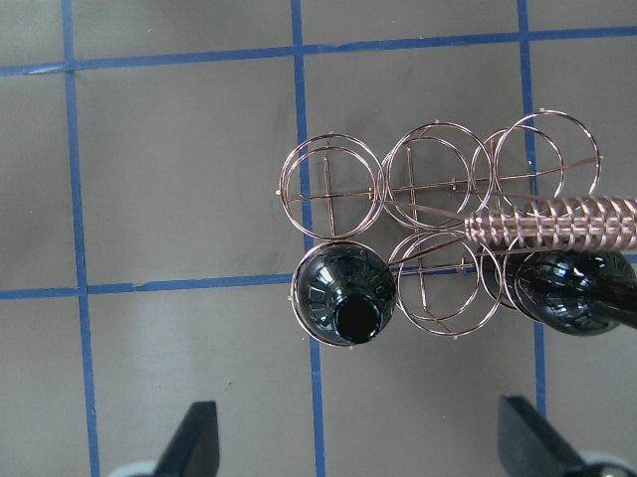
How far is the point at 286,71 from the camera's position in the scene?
0.483 meters

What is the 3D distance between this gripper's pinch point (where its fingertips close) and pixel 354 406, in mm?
355

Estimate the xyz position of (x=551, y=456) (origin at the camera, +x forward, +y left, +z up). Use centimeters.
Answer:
(11.1, -5.5, -5.4)

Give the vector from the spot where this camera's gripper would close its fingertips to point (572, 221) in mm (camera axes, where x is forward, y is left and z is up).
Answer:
(2, -77, 65)

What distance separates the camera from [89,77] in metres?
0.484

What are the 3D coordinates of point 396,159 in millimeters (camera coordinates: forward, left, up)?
(483, -76, 80)

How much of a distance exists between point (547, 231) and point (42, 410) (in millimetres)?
543

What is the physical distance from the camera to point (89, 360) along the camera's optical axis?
1.617 ft

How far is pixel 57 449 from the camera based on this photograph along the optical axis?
1.627 ft

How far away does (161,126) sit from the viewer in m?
0.485

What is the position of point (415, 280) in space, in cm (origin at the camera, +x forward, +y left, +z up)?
(48.6, -9.6, -4.8)

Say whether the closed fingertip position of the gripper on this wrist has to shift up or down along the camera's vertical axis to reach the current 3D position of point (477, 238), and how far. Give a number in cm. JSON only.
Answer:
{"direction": "up", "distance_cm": 5.9}

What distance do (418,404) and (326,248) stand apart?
0.788 ft

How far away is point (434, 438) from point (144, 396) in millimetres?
314

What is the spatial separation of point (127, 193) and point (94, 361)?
0.184m

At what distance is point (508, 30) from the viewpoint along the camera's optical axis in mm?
479

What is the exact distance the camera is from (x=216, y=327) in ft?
1.610

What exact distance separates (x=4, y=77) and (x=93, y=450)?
0.412 meters

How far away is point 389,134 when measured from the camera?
48.4 centimetres

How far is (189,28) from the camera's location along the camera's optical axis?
48.2 cm

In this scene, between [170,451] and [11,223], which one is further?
[11,223]

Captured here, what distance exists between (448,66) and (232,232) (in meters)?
0.286

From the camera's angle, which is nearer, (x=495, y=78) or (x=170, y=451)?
(x=170, y=451)

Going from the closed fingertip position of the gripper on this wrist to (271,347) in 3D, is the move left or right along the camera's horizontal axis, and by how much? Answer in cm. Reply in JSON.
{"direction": "left", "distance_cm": 6.8}
